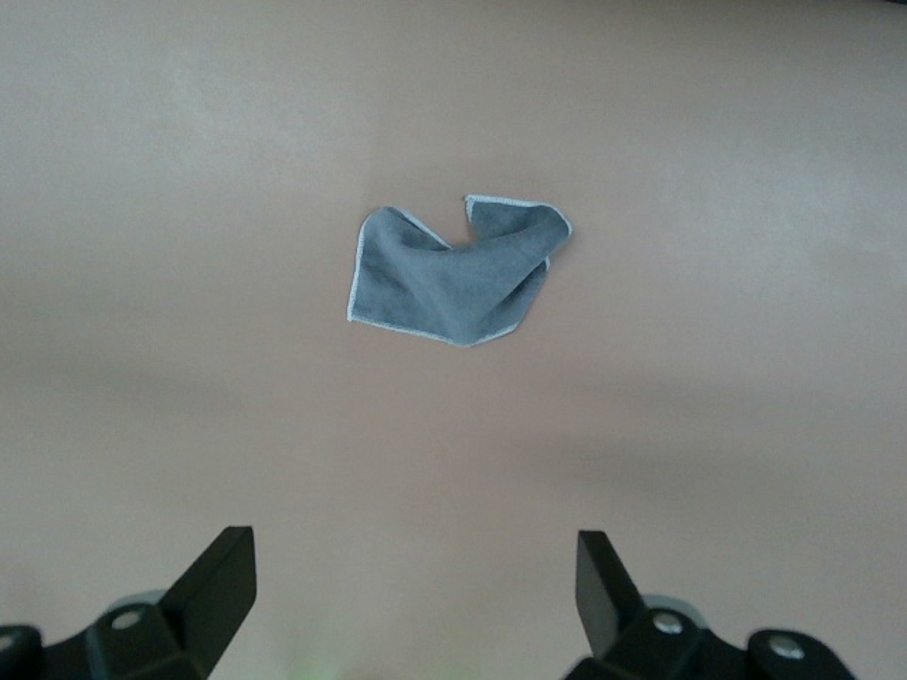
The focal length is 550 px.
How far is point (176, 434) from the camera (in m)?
0.601
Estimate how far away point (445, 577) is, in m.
0.641
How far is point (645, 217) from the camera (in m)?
0.555
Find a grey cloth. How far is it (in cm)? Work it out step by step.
Location: (464, 296)
Edge pixels: (357, 251), (543, 281)
Apparent span = √((543 − 357)² + (281 − 251)²) = 188 px
Physical span ≈ 19.3 cm
Depth = focal length × physical span ÷ apparent span = 550 × 19.3 ÷ 188 = 56.5 cm
